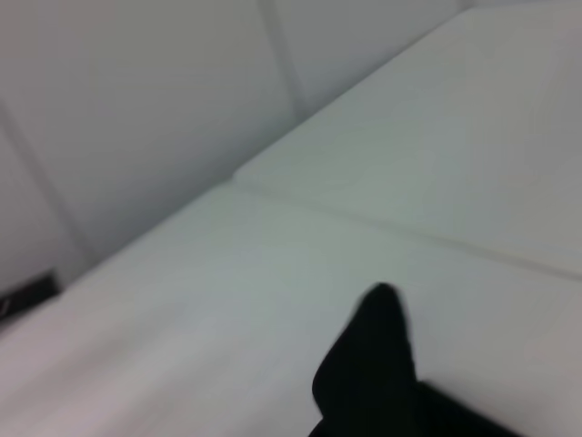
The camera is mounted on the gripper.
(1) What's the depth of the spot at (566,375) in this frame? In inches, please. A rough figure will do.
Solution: ~14 in
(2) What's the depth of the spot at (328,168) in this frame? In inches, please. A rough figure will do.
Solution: ~28 in
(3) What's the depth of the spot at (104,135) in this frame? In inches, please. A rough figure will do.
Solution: ~30 in
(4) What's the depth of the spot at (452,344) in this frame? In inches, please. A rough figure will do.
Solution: ~16 in
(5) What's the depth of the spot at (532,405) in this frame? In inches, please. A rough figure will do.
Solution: ~14 in
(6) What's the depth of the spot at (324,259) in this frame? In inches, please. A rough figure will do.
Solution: ~22 in
